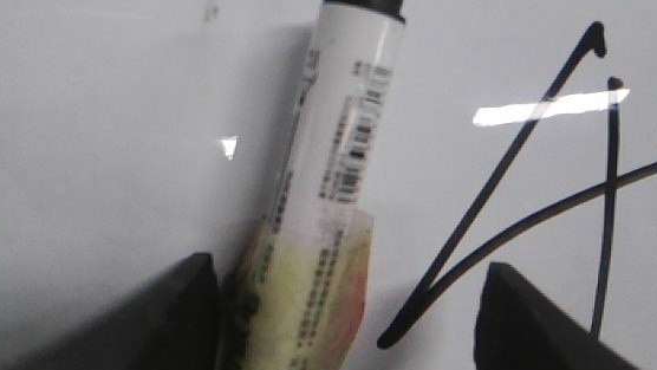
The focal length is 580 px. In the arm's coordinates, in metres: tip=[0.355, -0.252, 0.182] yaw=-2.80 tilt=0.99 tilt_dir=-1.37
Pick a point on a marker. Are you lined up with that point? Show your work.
Marker: pixel (351, 130)
Going straight down, the gripper lands at: (347, 303)
Offset right in the image ~ -0.009 m
Offset up in the image ~ 0.017 m
Image right, in the arm's axes = (cos(yaw), sin(yaw)) = (cos(-2.80), sin(-2.80)) = (-0.942, -0.335)
Image up, in the arm's axes = (-sin(yaw), cos(yaw)) = (0.335, -0.942)
Move = offset right * image right + offset up * image up = -0.009 * (-0.942, -0.335) + 0.017 * (0.335, -0.942) = (0.014, -0.013) m
Target = tip + move = (0.355, -0.252) + (0.014, -0.013) = (0.369, -0.265) m
Length of the move = sqrt(0.014**2 + (-0.013)**2) = 0.019 m
Lined up (within 0.02 m)? 0.019 < 0.02, so yes
